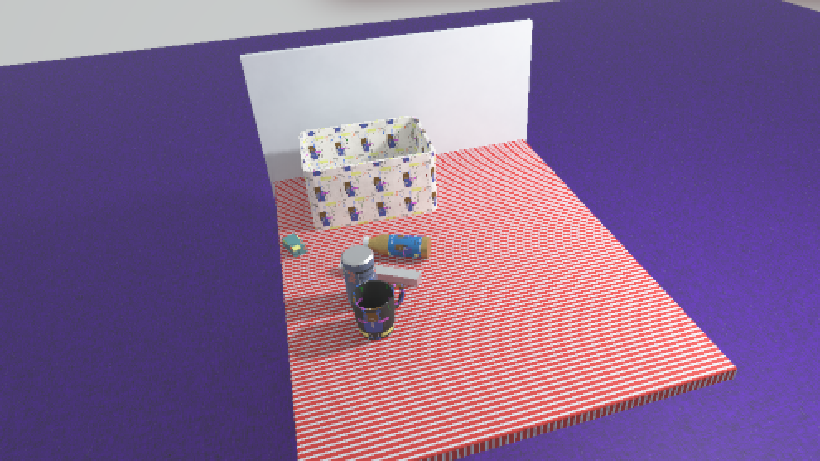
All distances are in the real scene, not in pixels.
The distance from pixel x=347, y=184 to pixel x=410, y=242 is 222 mm.
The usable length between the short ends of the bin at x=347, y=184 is 306 mm.
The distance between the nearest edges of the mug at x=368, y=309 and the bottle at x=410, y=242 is 149 mm.
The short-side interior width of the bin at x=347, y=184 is 217 mm.
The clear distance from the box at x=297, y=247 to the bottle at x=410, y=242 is 138 mm.
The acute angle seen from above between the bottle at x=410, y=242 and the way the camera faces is 76°.
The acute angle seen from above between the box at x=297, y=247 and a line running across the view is 53°.
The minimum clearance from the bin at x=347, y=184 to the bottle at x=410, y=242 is 105 mm.
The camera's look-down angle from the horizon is 35°.
